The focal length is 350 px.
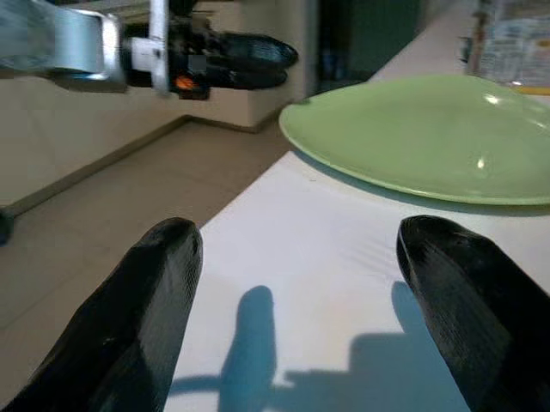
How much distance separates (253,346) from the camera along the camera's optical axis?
13.7 centimetres

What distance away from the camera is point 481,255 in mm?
71

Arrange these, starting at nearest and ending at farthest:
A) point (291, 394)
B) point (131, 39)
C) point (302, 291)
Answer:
point (291, 394)
point (302, 291)
point (131, 39)

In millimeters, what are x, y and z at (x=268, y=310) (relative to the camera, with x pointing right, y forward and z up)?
(-3, 151, -48)

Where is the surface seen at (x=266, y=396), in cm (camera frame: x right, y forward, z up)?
(-0.3, 12.2, -6.9)

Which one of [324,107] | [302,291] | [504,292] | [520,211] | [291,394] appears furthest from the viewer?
[324,107]

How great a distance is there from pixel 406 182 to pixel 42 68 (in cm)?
26.3

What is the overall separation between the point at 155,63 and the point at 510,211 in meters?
0.26

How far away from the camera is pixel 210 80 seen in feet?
0.90

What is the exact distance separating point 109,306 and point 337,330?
10.1 centimetres

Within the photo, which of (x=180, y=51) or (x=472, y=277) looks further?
(x=180, y=51)

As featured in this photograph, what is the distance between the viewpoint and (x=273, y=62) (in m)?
0.27

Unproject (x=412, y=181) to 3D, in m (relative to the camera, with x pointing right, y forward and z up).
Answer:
(0.087, 0.221, 0.013)

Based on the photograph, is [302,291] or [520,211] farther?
[520,211]

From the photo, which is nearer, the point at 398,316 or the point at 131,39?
the point at 398,316

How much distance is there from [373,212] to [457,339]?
0.13 meters

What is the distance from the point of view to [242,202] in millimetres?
219

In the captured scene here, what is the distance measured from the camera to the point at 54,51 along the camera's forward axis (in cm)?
24.6

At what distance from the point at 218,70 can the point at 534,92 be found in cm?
31.8

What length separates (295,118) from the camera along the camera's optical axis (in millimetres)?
297

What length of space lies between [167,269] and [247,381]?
0.07 m

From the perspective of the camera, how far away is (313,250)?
17.9cm

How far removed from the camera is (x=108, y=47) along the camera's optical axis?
0.26 metres
